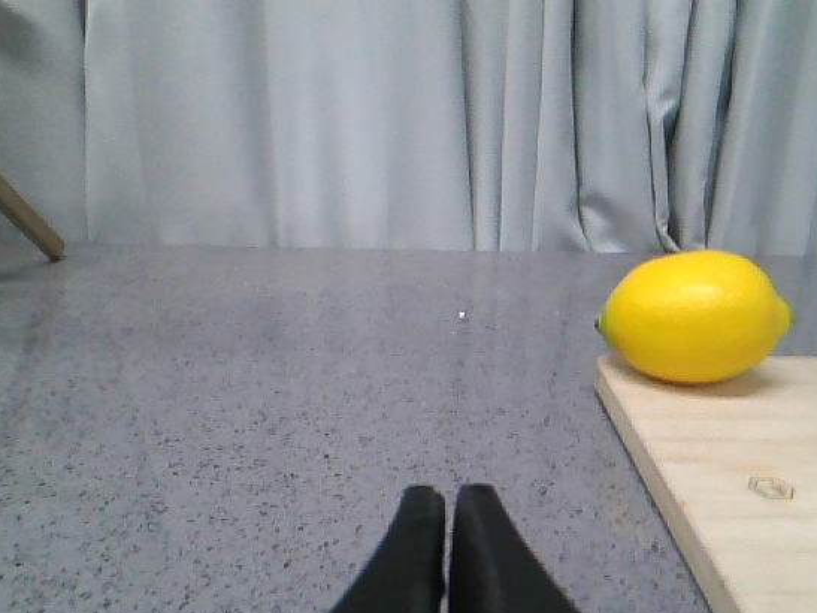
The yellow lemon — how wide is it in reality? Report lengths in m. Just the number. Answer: 0.073
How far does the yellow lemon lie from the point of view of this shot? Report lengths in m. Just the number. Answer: 0.351
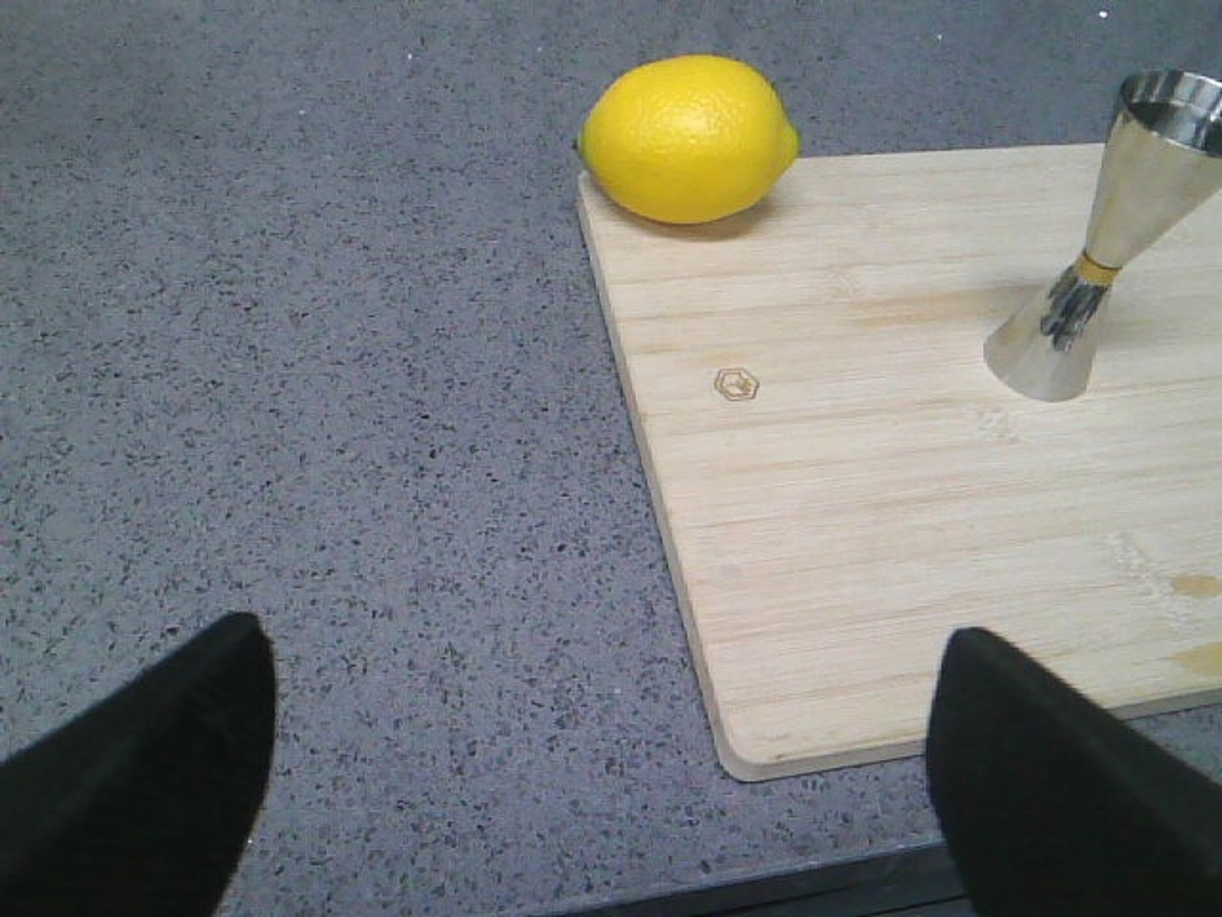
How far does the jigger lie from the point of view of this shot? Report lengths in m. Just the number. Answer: 0.290
